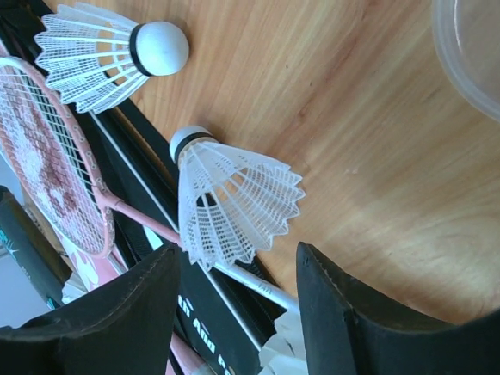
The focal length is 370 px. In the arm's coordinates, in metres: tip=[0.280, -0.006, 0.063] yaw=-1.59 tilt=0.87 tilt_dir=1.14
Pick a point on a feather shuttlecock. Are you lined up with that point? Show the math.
Feather shuttlecock: pixel (241, 193)
Spot straight below the gripper: (307, 200)
Gap right in the image ~ -0.027 m
Gap up in the image ~ 0.000 m
Image right, in the arm's axes = (cos(yaw), sin(yaw)) = (cos(-1.59), sin(-1.59)) = (-0.019, -1.000)
Image up, in the arm's axes = (-sin(yaw), cos(yaw)) = (1.000, -0.019)
Move = gap right * image right + gap up * image up = -0.027 * (-0.019, -1.000) + 0.000 * (1.000, -0.019) = (0.001, 0.027) m
Goal = tip + move = (0.280, -0.006) + (0.001, 0.027) = (0.281, 0.021) m
Length of the move = sqrt(0.001**2 + 0.027**2) = 0.027 m
Lined up (within 0.02 m)? 0.027 >= 0.02, so no
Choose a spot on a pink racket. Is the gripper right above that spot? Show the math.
Pink racket: pixel (43, 145)
Spot straight below the gripper: (307, 200)
Gap right in the image ~ -0.275 m
Gap up in the image ~ -0.041 m (measured in the arm's xy plane; from this camera angle, the point appears above the landing spot)
Image right, in the arm's axes = (cos(yaw), sin(yaw)) = (cos(-1.59), sin(-1.59)) = (-0.019, -1.000)
Image up, in the arm's axes = (-sin(yaw), cos(yaw)) = (1.000, -0.019)
Move = gap right * image right + gap up * image up = -0.275 * (-0.019, -1.000) + (-0.041) * (1.000, -0.019) = (-0.036, 0.276) m
Goal = tip + move = (0.280, -0.006) + (-0.036, 0.276) = (0.244, 0.270) m
Length of the move = sqrt((-0.036)**2 + 0.276**2) = 0.278 m
Lined up (within 0.02 m)? 0.278 >= 0.02, so no
